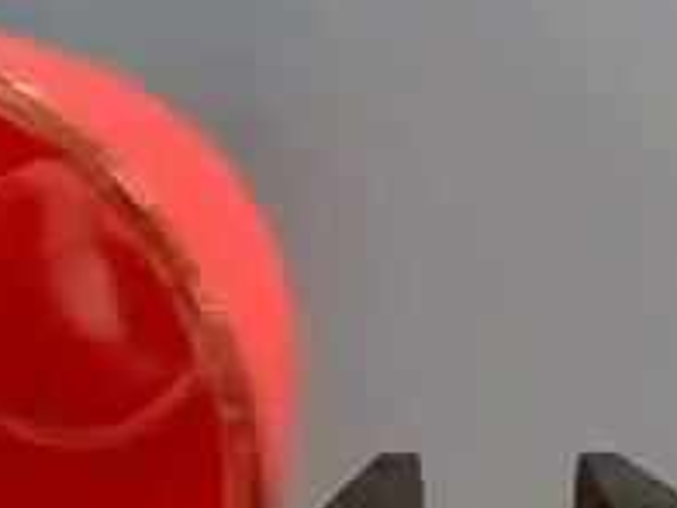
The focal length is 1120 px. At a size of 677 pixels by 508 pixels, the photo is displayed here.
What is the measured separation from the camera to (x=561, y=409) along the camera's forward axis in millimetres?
226

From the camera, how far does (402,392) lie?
22.8cm

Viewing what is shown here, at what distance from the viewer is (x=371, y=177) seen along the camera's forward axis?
221 mm

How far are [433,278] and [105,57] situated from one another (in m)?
0.08

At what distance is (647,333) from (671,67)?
0.05 meters

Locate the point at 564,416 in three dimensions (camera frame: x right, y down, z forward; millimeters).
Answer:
(47, 34, 226)

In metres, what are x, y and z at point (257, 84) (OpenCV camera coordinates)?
(-0.015, -0.032, 0.221)

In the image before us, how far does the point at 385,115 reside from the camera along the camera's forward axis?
0.22 meters

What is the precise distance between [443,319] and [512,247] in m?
0.02

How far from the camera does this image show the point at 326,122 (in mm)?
221

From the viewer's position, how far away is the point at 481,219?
22.0cm

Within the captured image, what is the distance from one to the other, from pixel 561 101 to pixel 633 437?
0.07m

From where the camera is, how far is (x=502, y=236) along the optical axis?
0.22m

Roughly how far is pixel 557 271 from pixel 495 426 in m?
0.04

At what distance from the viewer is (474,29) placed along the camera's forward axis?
21.4cm

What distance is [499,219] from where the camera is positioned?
220 mm

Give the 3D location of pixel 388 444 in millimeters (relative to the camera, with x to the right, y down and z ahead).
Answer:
(11, 40, 230)

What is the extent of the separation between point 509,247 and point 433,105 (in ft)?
0.10
